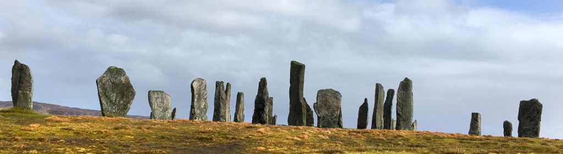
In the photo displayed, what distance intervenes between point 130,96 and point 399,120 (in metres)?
23.7

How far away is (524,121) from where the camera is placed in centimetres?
4812

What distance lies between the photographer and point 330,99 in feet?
184

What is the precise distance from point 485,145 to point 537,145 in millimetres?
3324

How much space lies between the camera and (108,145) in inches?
1170

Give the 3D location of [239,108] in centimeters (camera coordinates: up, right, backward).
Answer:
(-334, -448, -6425)

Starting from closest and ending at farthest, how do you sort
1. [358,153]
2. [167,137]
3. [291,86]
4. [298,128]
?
[358,153] → [167,137] → [298,128] → [291,86]

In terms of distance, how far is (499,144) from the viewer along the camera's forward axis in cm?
3706

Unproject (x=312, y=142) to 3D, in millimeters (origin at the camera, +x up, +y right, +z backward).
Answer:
(-3794, 1784, -35250)

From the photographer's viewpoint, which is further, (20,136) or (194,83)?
(194,83)

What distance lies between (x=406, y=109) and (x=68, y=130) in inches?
1162

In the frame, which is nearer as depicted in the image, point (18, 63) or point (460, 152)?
point (460, 152)

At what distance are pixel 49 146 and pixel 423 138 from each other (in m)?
23.6

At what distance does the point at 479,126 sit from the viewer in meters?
56.1

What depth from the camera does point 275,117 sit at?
69.7m

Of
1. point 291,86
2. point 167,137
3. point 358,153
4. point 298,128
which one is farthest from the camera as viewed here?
point 291,86

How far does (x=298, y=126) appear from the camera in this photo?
148 feet

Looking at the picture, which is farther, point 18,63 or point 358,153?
point 18,63

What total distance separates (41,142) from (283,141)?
12919mm

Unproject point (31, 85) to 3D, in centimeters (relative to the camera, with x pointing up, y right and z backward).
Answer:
(-79, -2235, -5391)

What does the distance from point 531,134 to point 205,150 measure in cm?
2934

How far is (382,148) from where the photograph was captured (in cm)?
3123

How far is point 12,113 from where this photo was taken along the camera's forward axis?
1896 inches
